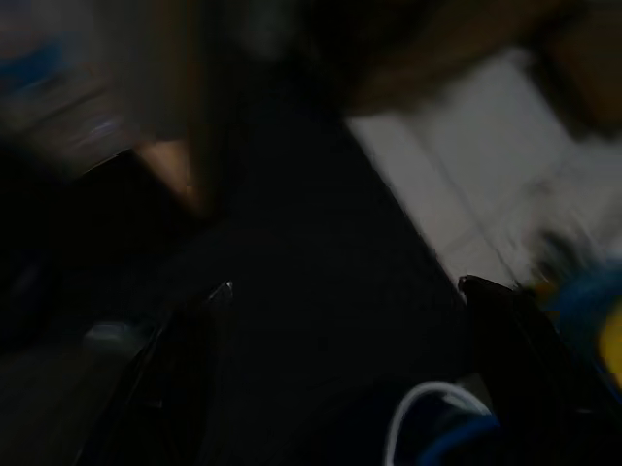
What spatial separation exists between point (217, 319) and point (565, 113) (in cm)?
89.2

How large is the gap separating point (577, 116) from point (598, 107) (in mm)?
35

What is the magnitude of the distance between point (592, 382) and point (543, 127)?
32.43 inches

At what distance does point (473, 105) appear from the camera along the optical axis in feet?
2.42

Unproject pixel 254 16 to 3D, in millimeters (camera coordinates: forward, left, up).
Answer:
(727, 110, 392)

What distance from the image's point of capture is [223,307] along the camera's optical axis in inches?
4.24

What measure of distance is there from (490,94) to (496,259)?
1.179 feet

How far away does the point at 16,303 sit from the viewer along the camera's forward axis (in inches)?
15.23

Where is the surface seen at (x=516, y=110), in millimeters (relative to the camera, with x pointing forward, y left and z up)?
(757, -393, 226)

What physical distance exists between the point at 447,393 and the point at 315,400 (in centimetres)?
16.1

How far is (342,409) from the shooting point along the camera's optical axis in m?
0.46

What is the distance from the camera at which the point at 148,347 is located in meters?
0.08

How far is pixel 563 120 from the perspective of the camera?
771 millimetres

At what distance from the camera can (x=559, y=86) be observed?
0.79 meters

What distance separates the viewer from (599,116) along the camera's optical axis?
2.521 ft

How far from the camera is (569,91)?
78.8 centimetres

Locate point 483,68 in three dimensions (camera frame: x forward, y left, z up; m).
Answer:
(0.768, -0.334, 0.311)

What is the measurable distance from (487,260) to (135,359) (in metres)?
0.57
